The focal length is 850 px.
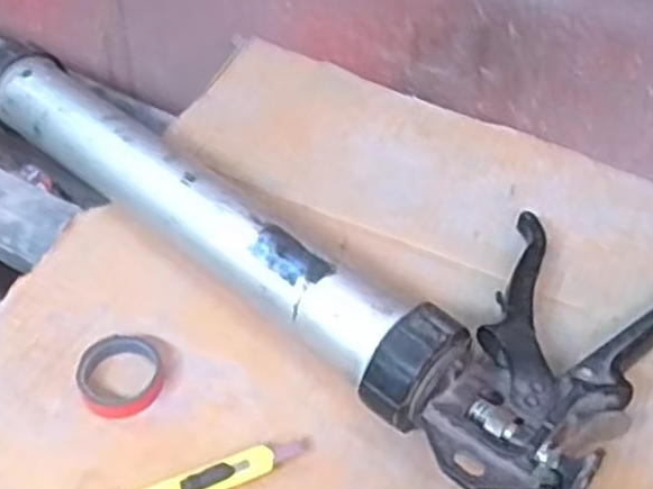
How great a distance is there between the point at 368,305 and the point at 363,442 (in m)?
0.07

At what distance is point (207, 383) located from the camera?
0.49 metres

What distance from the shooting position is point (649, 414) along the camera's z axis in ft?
1.56

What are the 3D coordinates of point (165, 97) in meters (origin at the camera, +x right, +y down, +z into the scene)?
(-0.154, -0.141, 0.815)

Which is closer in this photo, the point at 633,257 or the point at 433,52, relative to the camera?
the point at 633,257

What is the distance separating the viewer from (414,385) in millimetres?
433

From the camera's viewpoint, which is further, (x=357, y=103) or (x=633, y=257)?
(x=357, y=103)

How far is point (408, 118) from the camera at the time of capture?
64.3 centimetres

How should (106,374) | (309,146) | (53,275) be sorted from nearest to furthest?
(106,374) < (53,275) < (309,146)

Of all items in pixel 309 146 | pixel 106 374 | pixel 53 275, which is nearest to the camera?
pixel 106 374

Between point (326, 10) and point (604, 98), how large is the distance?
0.726ft

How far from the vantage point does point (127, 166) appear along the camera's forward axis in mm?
555

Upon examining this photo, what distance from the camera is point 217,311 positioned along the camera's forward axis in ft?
1.75

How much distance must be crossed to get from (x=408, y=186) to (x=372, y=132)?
5.9 centimetres

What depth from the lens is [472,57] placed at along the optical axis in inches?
24.41

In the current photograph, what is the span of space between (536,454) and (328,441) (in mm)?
112

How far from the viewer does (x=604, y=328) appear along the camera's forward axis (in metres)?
0.51

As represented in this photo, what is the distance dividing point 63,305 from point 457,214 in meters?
0.26

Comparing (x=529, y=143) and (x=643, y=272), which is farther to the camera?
(x=529, y=143)

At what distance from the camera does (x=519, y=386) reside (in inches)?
17.62

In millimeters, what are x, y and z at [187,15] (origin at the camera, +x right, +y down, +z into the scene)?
(-123, -202, 744)

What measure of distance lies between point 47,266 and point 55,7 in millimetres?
388

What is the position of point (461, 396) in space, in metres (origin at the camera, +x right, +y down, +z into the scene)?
(0.069, 0.078, 0.438)
